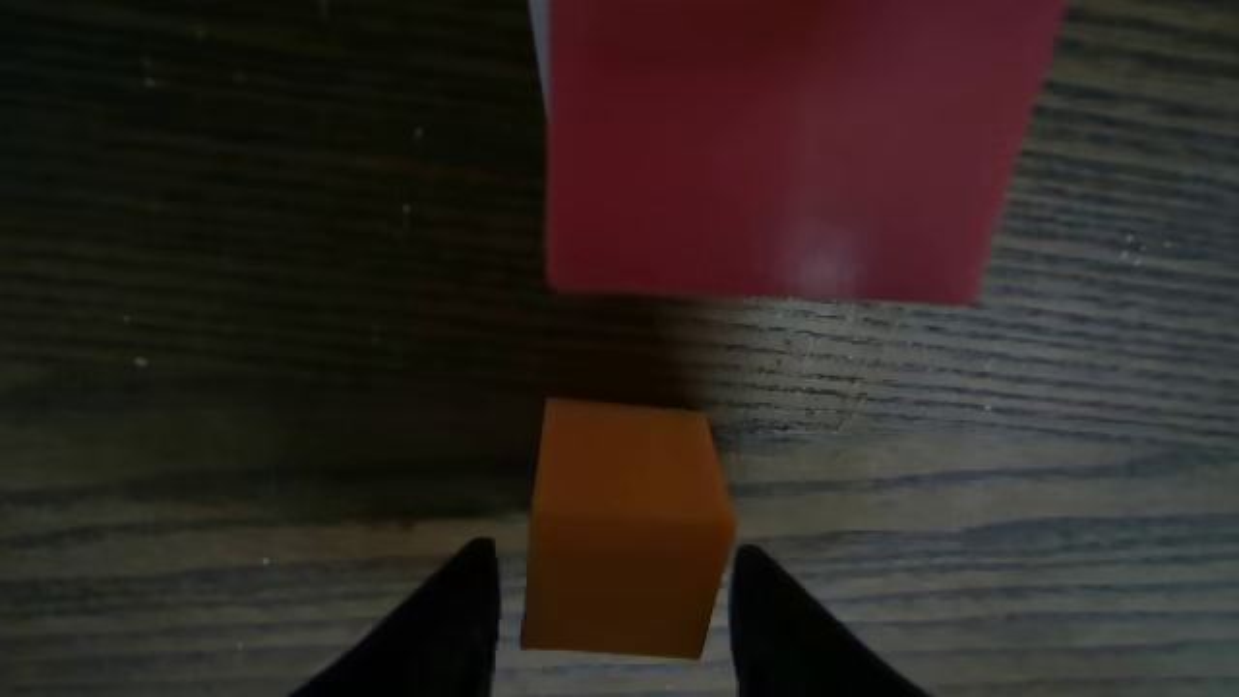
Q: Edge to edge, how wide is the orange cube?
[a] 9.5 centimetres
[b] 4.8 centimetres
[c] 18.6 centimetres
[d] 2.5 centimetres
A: [d] 2.5 centimetres
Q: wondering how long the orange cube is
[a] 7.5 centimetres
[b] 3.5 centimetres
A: [b] 3.5 centimetres
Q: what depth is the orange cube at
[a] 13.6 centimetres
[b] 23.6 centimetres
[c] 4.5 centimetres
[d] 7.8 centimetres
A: [d] 7.8 centimetres
